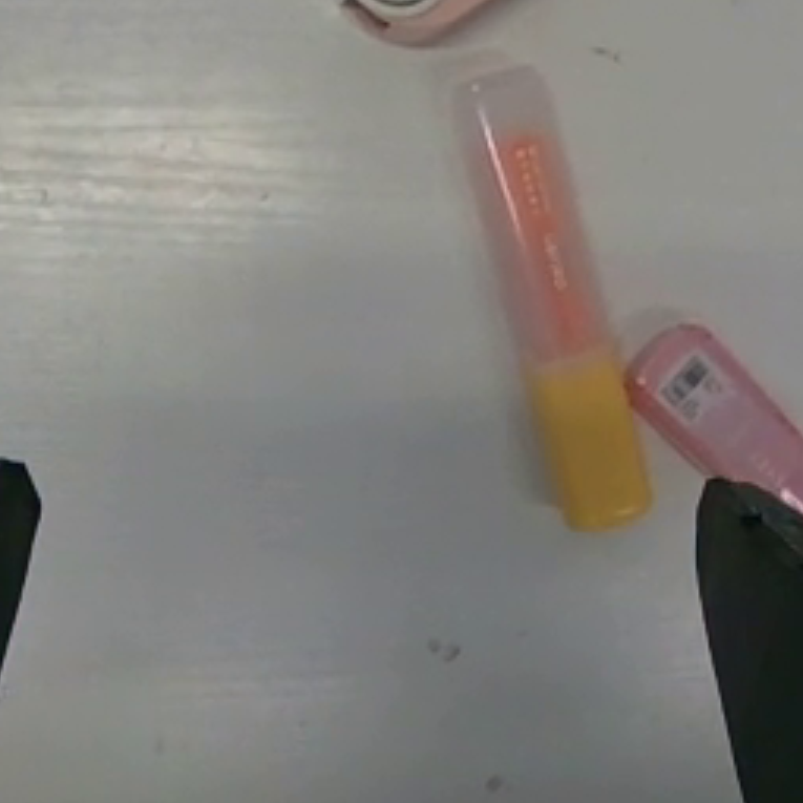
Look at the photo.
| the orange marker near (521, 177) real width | 0.023 metres |
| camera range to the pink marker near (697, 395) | 0.314 metres |
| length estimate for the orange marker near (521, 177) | 0.115 metres |
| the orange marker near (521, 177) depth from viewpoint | 0.304 metres |
